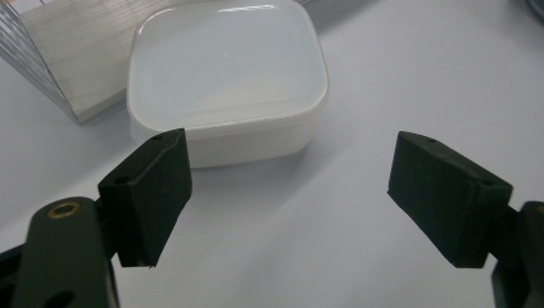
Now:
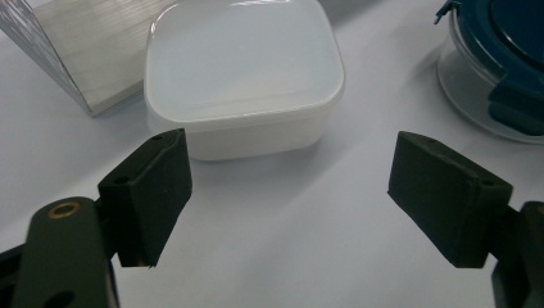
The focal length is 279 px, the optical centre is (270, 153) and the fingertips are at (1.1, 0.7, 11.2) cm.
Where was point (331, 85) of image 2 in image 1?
[316, 92]
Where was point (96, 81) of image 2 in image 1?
[83, 88]
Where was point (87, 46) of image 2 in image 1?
[74, 53]
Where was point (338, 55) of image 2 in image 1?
[321, 63]
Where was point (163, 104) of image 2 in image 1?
[146, 113]
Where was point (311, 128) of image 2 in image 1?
[298, 135]
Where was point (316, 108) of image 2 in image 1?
[301, 115]
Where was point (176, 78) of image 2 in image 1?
[159, 87]
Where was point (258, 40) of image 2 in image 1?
[243, 47]
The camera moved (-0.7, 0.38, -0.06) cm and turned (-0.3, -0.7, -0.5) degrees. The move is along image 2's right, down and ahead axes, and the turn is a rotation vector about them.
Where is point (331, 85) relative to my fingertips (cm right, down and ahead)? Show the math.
Same point in image 1: (316, 92)
Lens distortion: small
Without the rotation = (316, 92) rotated by (0.3, 0.7, 0.5) degrees = (320, 91)
Disparity in x = 320 - 331 = -11 px
Pixels from centre = 320 - 270 = 50 px
Depth = (focal length × move right - pixels from centre × move ahead) / disparity = (279 × (-0.7) - 50 × (-0.06)) / (-11) = (-195.3 - (-3)) / (-11) = -192.3 / (-11) = 17.5 cm
Right of the camera = (x - centre x) × depth / focal length = (331 - 270) × 17.5 / 279 = 3.8 cm
Down from the camera = (y - centre y) × depth / focal length = (85 - 153) × 17.5 / 279 = -4.3 cm
From the fingertips = (right, down, depth) - fingertips = (3.8, -4.3, 17.5) - (1.1, 0.7, 11.2) = (2.7, -5.0, 6.3) cm
Would the fingertips close on that exact spot? no
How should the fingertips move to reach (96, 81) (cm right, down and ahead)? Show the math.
Same point in image 1: (83, 88)
Lens distortion: small
Without the rotation = (83, 88) rotated by (0.3, 0.7, 0.5) degrees = (88, 85)
Disparity in x = 88 - 96 = -8 px, too small to triangulate
Depth by eye ≈ 23.2 cm
Right of the camera ≈ -14.6 cm
Down from the camera ≈ -6.1 cm
From the fingertips = (right, down, depth) - fingertips = (-14.6, -6.1, 23.2) - (1.1, 0.7, 11.2) = (-15.7, -6.8, 12.0) cm
Would the fingertips close on that exact spot? no
